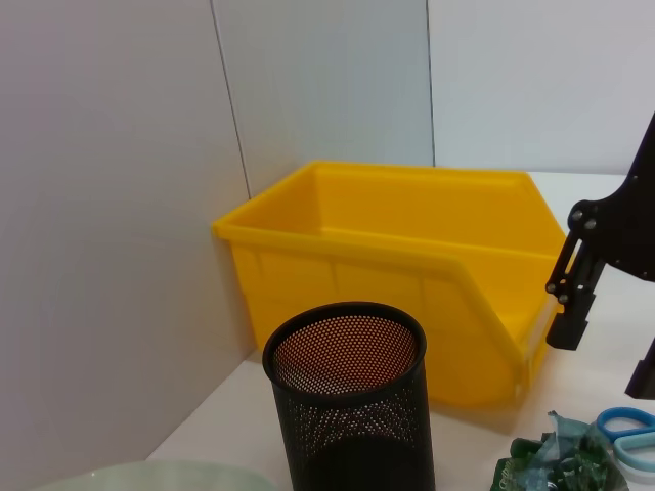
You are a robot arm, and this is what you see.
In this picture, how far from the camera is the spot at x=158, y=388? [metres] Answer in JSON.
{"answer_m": 0.411}

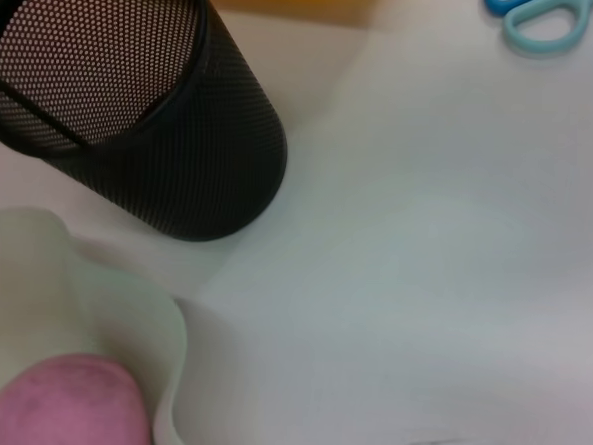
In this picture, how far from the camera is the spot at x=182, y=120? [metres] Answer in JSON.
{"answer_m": 0.186}

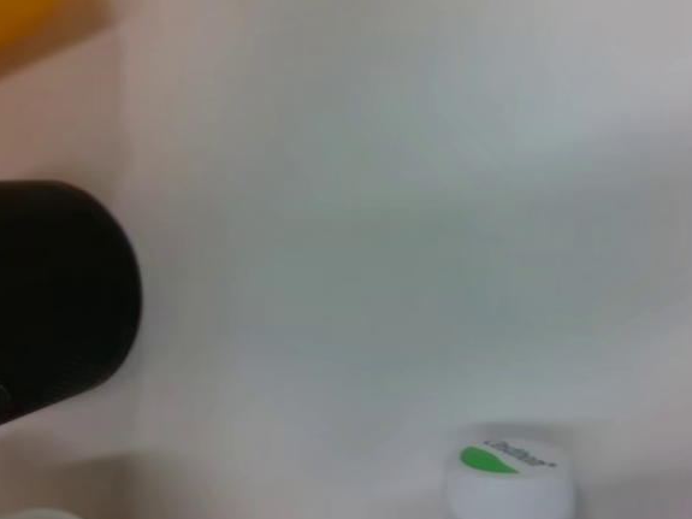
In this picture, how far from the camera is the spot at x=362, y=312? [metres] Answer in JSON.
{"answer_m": 0.228}

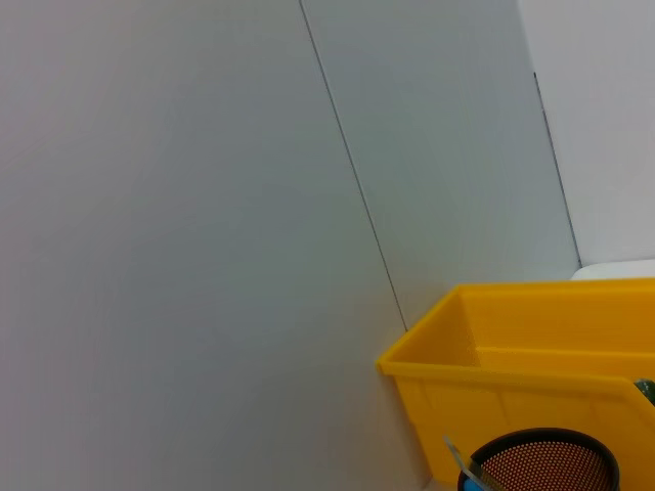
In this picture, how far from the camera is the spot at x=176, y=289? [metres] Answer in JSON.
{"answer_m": 0.345}

